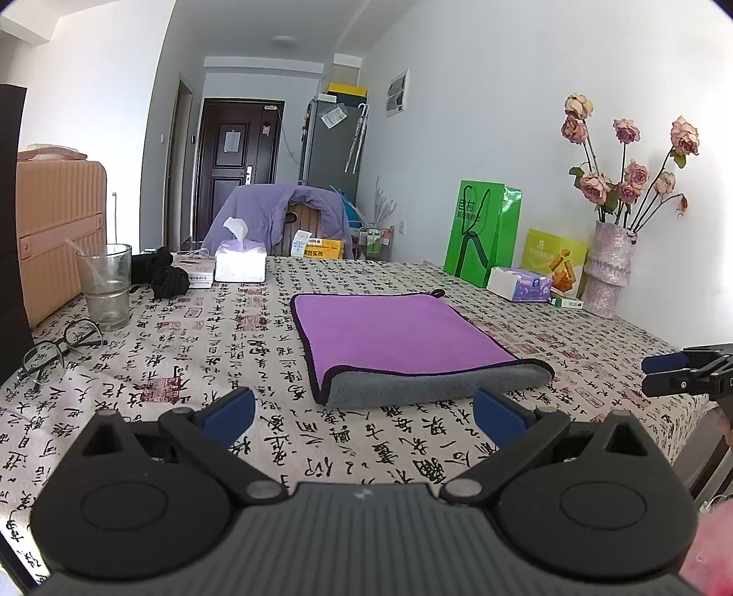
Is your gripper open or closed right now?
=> It's open.
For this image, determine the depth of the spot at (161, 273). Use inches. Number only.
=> 20.6
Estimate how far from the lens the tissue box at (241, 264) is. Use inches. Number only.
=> 25.3
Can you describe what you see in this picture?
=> A table with a patterned black-and-white cloth holds a purple fabric with a grey underside and black edging, along with a drinking glass, eyeglasses, tissue packages, bags and a vase of pink flowers, with a dark door in the background.
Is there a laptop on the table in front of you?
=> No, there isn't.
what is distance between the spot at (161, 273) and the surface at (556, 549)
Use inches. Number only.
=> 24.8
